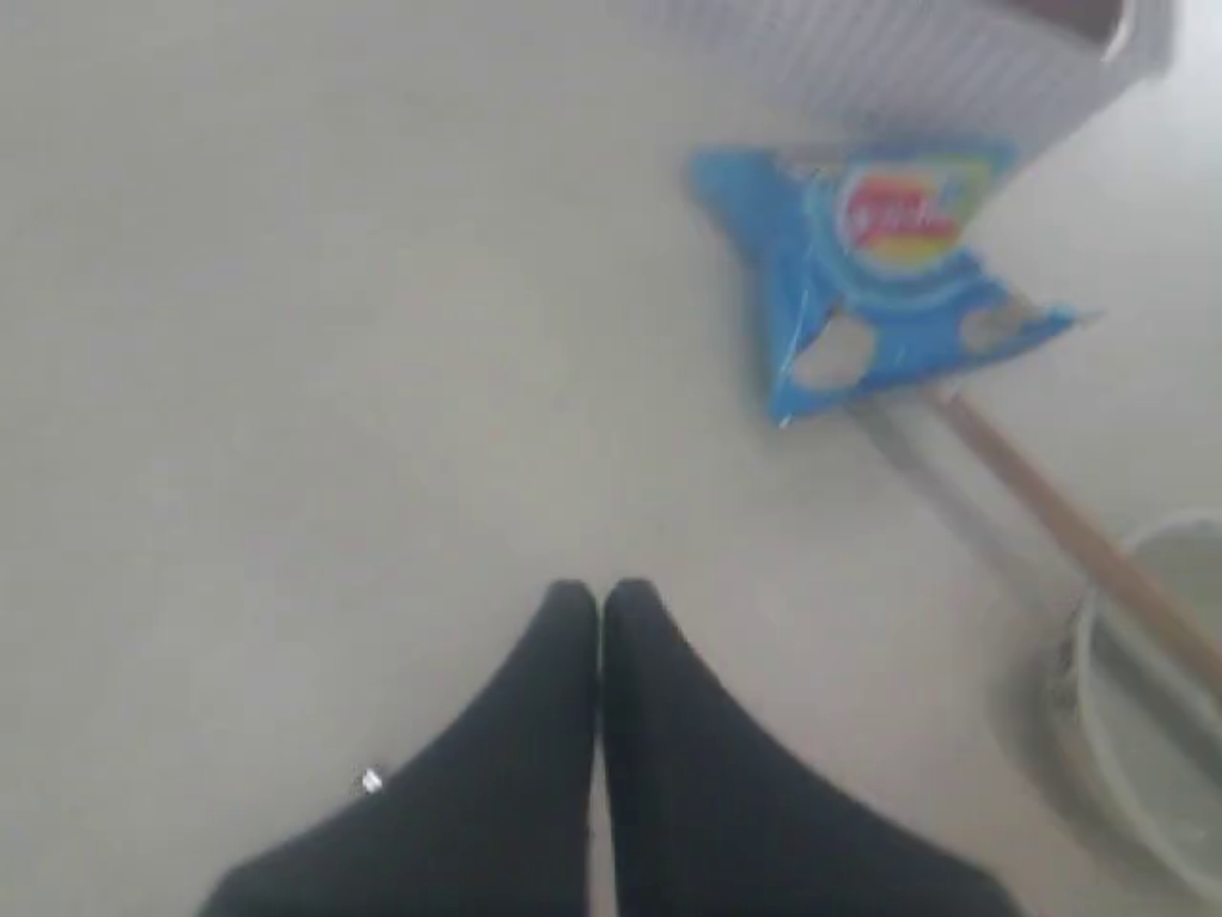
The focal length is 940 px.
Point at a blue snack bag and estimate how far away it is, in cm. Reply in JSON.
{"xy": [875, 300], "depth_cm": 32.7}
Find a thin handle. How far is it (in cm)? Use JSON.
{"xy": [1075, 533], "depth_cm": 29.1}
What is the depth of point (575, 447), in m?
0.335
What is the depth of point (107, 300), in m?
0.322
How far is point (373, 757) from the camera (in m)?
0.284
